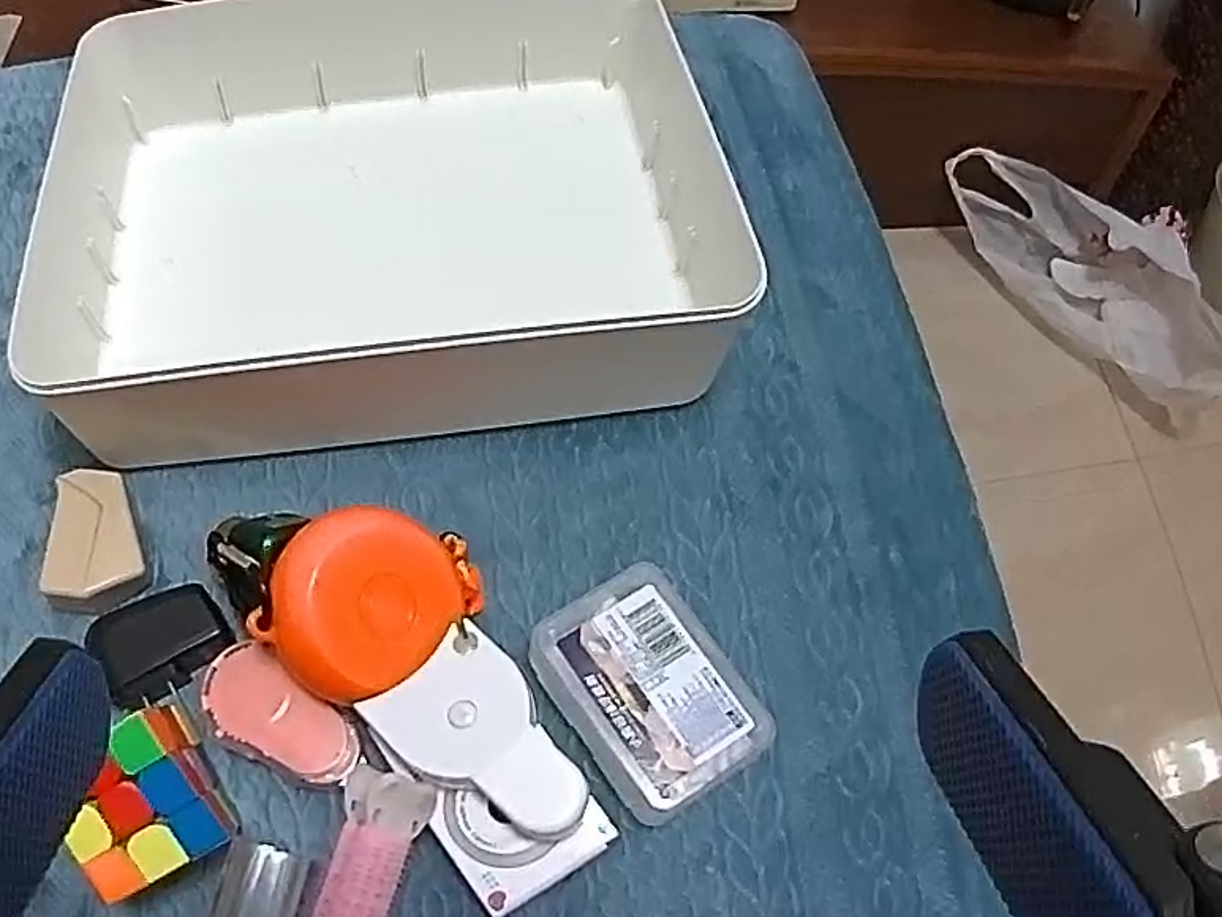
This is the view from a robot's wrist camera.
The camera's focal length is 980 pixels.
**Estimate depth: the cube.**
287mm

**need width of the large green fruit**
There isn't a large green fruit in this view.

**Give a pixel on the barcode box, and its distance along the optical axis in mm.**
(652,694), 335mm

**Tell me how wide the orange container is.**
67mm

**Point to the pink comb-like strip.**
(353,913)

